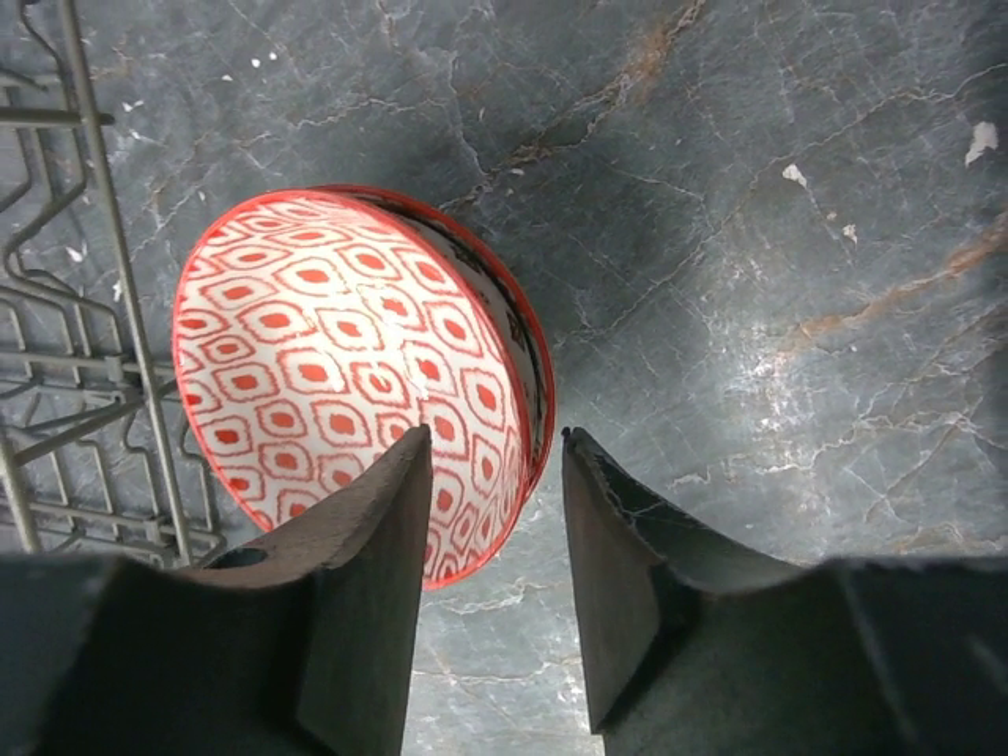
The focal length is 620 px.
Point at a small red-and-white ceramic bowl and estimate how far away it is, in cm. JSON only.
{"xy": [344, 318], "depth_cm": 20.3}
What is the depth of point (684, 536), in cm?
8.4
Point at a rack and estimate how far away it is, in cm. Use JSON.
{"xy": [103, 468], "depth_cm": 30.2}
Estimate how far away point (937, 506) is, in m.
0.20
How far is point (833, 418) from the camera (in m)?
0.20
